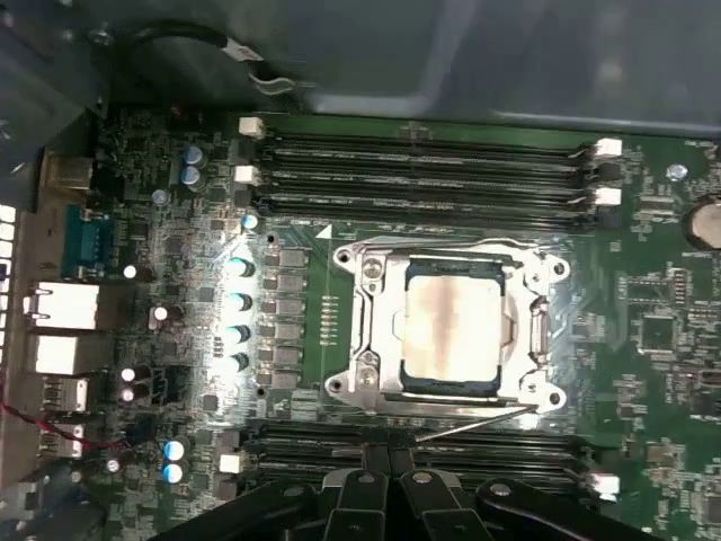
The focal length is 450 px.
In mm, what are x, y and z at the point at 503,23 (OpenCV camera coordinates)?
(43, -77, 134)

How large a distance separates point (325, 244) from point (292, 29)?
8.5 centimetres

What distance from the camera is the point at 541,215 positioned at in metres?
0.20

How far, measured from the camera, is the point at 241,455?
0.578ft

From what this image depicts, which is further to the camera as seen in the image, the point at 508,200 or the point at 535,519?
the point at 508,200

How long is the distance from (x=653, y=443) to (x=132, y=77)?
260 millimetres

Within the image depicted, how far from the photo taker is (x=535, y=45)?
0.474 ft

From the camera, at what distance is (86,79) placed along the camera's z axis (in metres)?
0.15

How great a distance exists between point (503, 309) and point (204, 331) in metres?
0.13

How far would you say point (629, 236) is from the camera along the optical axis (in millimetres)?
199

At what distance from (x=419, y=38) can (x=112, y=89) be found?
13.0 centimetres

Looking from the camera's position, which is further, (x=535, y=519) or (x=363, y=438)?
(x=363, y=438)

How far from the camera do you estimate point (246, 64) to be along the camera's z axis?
0.17 meters

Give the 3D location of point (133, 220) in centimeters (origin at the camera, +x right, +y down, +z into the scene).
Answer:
(-10.2, -2.5, 19.9)

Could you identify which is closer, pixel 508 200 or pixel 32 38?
pixel 32 38

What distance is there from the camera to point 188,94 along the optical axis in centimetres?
19.0

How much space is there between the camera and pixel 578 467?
0.18 meters
